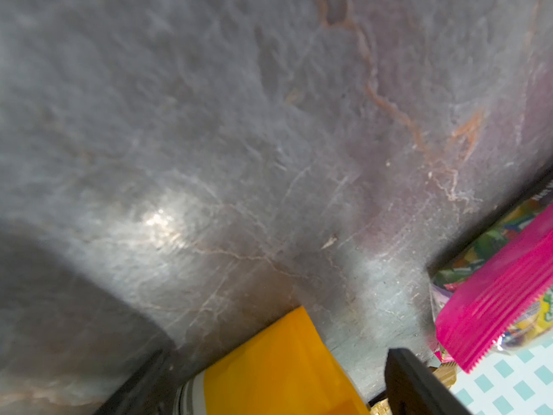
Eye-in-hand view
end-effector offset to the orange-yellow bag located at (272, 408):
0.0 in left / 0.2 in down / 0.4 in back
